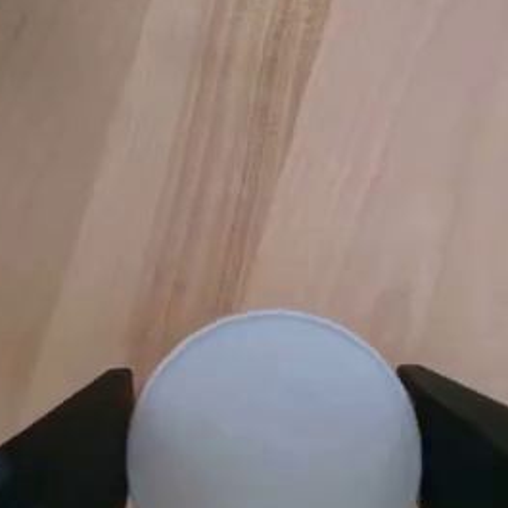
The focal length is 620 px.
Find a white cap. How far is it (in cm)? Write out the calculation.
Position in the image: (275, 447)
Opposite edges: (129, 458), (420, 458)
Size in the image = 420 - 129 = 291 px
Physical size ≈ 4.3 cm
Depth = focal length · physical size / size in the image = 620 · 4.3 / 291 = 9.2 cm
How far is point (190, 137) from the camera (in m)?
0.162
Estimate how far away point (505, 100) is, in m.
0.159
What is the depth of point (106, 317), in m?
0.159
